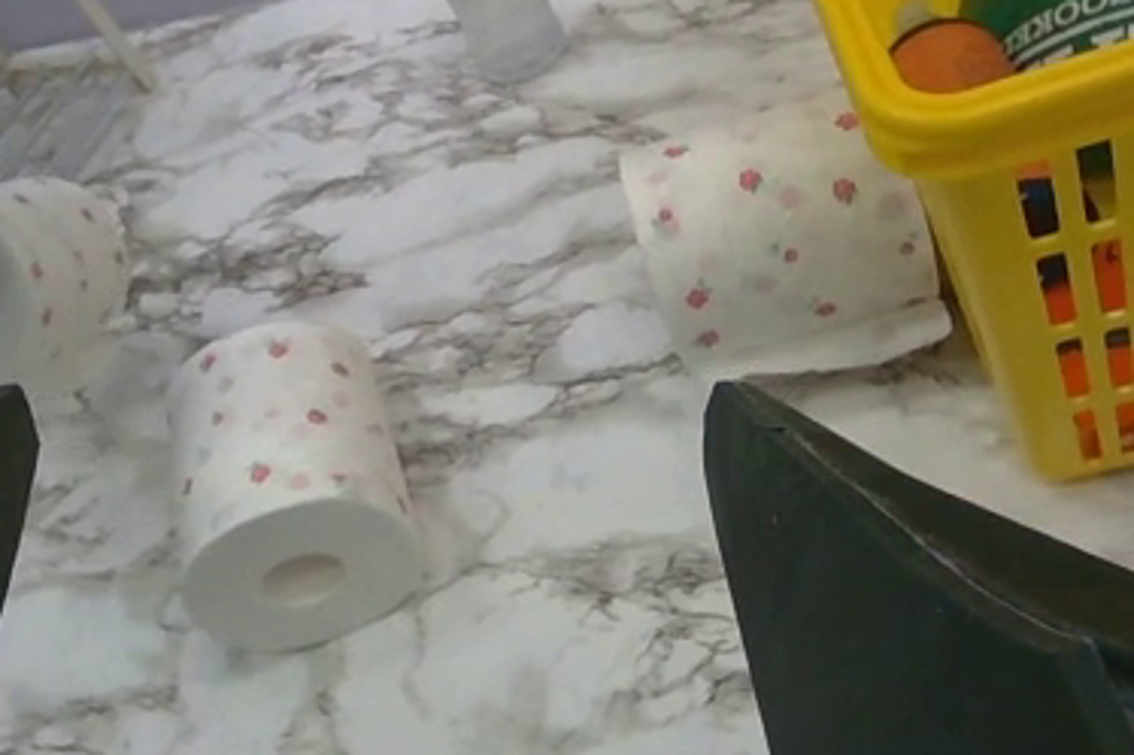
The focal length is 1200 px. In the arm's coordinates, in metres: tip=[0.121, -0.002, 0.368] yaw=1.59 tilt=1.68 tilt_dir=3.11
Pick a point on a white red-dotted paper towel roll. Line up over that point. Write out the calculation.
White red-dotted paper towel roll: at (786, 250)
Where the gripper would land: below the picture
Gap right in the picture ≈ 0.061 m
Gap up in the picture ≈ 0.275 m
Picture right, in the arm's axes = (cos(yaw), sin(yaw)) = (cos(1.59), sin(1.59)) = (-0.019, 1.000)
Picture up, in the arm's axes = (-sin(yaw), cos(yaw)) = (-1.000, -0.019)
Move = gap right * picture right + gap up * picture up = 0.061 * (-0.019, 1.000) + 0.275 * (-1.000, -0.019) = (-0.276, 0.056) m
Goal = tip + move = (0.121, -0.002) + (-0.276, 0.056) = (-0.155, 0.054) m
Distance to move = sqrt((-0.276)^2 + 0.056^2) = 0.282 m
Already lined up (within 0.02 m)? 0.282 >= 0.02, so no
